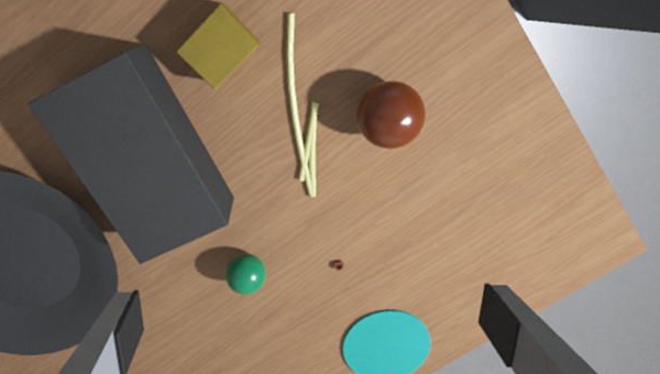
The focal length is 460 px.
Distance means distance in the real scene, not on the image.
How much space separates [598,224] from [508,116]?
0.158m

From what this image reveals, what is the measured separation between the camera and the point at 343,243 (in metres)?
0.468

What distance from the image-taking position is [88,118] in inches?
13.15

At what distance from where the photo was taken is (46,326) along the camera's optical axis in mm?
457

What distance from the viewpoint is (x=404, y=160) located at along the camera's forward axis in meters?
0.440

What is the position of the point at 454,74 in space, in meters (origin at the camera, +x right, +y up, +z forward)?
(0.109, 0.099, 0.413)

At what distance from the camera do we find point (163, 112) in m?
0.344

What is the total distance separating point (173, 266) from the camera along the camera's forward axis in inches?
18.05

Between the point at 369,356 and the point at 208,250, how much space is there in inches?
8.58

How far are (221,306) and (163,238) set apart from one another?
0.135 metres

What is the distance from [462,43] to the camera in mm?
403

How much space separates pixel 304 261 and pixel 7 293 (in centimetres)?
30.8

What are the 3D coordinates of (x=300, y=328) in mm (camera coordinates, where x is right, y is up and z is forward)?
(-33, -154, 504)

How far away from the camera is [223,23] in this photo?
13.46 inches
